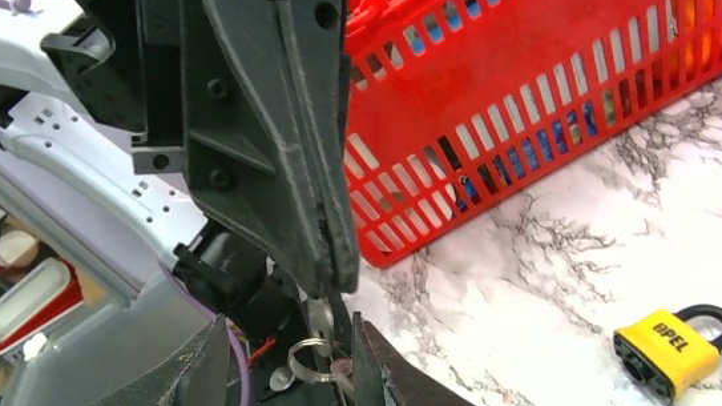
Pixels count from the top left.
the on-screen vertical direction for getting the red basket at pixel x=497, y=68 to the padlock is down
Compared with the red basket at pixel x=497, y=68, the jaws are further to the left in the image.
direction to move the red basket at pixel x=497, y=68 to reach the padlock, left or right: right
